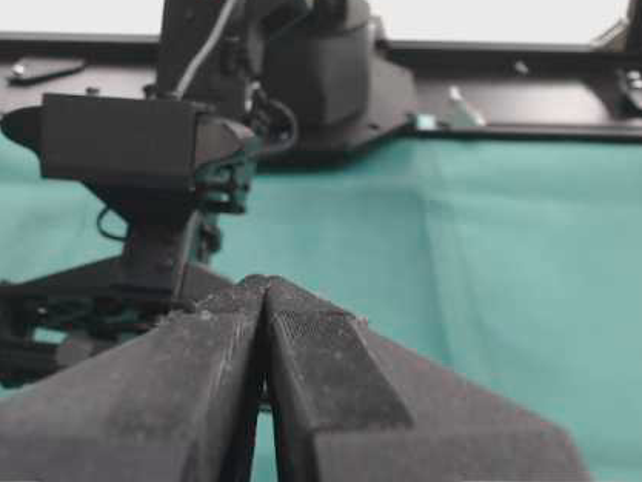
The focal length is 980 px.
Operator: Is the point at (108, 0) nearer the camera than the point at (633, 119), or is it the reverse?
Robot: The point at (633, 119).
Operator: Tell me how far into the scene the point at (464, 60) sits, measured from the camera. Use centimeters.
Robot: 83.4 centimetres from the camera.
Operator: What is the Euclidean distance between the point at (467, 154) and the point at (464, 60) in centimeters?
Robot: Just about 14.7 centimetres.
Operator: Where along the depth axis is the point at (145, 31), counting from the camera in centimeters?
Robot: Somewhere near 88.4 centimetres.
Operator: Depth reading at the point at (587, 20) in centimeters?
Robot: The point at (587, 20) sits about 92.7 centimetres away.
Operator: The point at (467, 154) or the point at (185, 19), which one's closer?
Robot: Closer: the point at (185, 19)
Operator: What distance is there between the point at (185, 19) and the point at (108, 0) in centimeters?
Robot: Roughly 50.0 centimetres.
